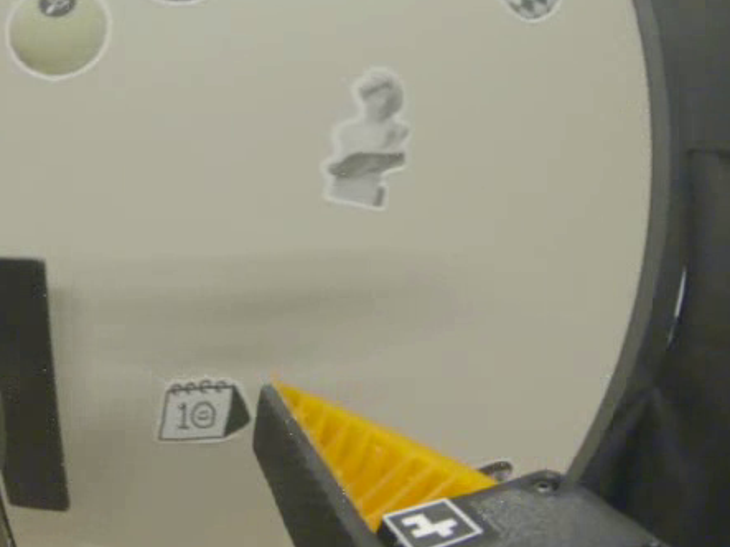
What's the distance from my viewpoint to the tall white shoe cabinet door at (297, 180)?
About 22.3 centimetres

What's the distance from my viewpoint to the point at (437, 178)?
About 24.2 centimetres

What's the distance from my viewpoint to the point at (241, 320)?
About 23.4 centimetres

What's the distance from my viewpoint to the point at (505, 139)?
About 24.7 centimetres

